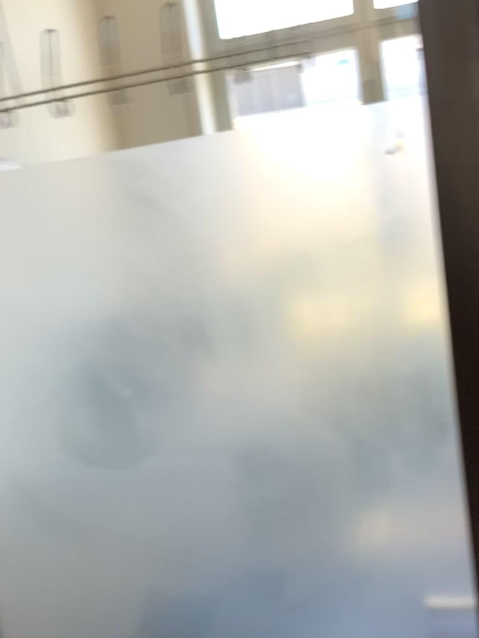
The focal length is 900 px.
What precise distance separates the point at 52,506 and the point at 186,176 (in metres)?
0.53

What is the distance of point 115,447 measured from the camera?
130cm

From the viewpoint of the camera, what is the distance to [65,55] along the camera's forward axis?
4422mm

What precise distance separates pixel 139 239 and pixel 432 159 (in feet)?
1.32

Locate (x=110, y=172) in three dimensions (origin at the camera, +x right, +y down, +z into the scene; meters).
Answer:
(-0.18, -0.20, 1.26)

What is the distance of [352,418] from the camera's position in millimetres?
1219

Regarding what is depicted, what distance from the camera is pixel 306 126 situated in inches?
46.6

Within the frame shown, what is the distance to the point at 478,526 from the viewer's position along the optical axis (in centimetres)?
119

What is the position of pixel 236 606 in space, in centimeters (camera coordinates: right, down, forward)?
(-1, 42, 129)

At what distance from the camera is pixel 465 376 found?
45.8 inches

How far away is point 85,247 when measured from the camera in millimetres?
1266

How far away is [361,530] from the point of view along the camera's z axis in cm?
123

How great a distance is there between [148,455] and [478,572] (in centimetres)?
49

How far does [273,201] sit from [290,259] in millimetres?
80

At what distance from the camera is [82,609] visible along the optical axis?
53.3 inches

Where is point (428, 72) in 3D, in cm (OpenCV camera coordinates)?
(23, -30, 112)
